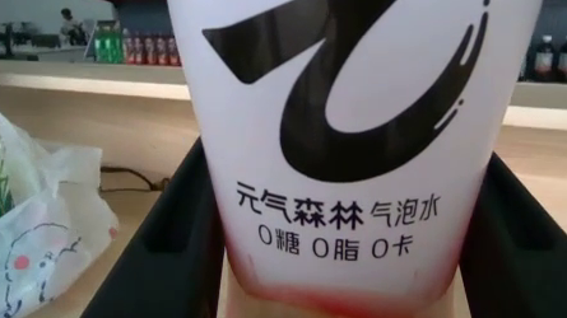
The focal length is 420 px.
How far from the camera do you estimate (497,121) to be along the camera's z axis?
0.073m

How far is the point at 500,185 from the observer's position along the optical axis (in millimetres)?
92

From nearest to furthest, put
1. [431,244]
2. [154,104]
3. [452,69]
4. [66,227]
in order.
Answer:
1. [452,69]
2. [431,244]
3. [66,227]
4. [154,104]

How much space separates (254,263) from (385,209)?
0.031 meters

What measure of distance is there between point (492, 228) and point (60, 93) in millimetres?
796

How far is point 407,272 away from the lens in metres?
0.083

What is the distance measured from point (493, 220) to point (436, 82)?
0.126 ft

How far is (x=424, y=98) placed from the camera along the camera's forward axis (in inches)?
2.46

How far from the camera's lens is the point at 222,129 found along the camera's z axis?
7.4cm

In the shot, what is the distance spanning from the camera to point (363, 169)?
0.069m

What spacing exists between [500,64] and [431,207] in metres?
0.028

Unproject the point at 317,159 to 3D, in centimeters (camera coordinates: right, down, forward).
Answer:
(0.6, 0.0, 6.9)

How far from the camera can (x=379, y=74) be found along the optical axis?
0.060m

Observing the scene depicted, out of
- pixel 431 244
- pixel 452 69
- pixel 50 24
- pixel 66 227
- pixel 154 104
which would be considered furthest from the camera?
pixel 50 24

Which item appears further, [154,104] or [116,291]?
[154,104]

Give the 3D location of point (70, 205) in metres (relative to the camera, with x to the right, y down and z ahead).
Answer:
(-0.215, 0.047, 0.439)

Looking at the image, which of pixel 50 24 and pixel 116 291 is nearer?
pixel 116 291

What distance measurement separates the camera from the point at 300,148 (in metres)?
0.068

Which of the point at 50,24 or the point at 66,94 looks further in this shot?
the point at 50,24

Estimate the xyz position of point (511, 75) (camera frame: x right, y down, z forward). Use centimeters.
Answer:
(3.9, -1.4, 6.8)

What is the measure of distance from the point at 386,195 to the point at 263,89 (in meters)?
0.028

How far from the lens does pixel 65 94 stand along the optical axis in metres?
0.739
